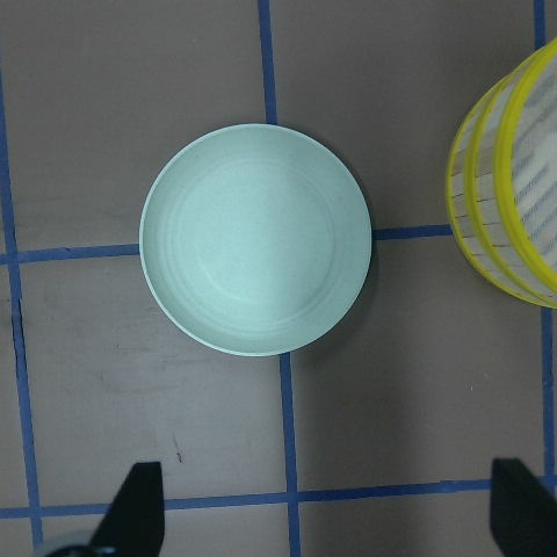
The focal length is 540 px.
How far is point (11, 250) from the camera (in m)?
0.485
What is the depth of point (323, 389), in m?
0.494
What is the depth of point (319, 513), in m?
0.501
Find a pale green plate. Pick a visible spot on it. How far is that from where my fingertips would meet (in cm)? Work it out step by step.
Where the fingertips would meet: at (323, 473), depth ≈ 16.0 cm
Pale green plate: at (257, 229), depth ≈ 48.2 cm
Ahead = object depth - fingertip depth = 48.2 - 16.0 = 32.2 cm
Right of the fingertips ≈ -3.6 cm
Down from the fingertips ≈ -10.2 cm
Total distance = √(ahead² + right² + down²) = √(32.2² + (-3.6)² + (-10.2)²) = 34.0 cm
